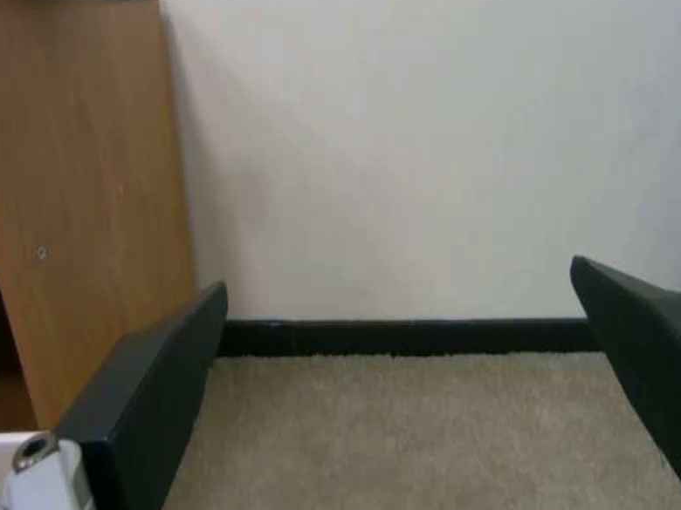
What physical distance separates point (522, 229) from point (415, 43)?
0.275 m

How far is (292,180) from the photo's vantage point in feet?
2.113

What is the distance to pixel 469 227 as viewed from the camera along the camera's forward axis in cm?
65.4

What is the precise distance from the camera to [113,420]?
0.080 meters

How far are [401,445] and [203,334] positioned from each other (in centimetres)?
53.4

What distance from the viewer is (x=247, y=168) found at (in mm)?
641

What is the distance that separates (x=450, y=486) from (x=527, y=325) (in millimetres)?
271

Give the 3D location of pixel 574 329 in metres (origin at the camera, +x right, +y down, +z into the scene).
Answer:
(0.401, 0.096, 0.703)

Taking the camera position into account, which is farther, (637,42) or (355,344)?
(355,344)

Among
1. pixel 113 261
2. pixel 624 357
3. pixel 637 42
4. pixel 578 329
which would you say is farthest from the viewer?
pixel 578 329

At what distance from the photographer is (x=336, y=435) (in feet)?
2.036

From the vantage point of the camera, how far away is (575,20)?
1.797 ft

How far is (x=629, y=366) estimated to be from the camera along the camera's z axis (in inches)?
3.79

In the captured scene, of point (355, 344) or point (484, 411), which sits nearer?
point (484, 411)

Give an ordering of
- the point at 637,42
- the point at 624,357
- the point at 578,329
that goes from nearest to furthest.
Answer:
the point at 624,357
the point at 637,42
the point at 578,329

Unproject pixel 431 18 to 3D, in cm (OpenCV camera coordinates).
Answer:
(12.3, -23.9, 55.9)

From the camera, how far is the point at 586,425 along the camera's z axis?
0.611 metres

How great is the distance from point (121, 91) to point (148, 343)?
45.8 centimetres

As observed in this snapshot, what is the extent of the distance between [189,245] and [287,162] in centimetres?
18.5

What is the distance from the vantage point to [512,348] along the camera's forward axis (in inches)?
28.29

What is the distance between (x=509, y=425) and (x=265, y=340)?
400 millimetres

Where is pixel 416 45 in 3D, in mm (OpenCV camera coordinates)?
(104, -215, 571)
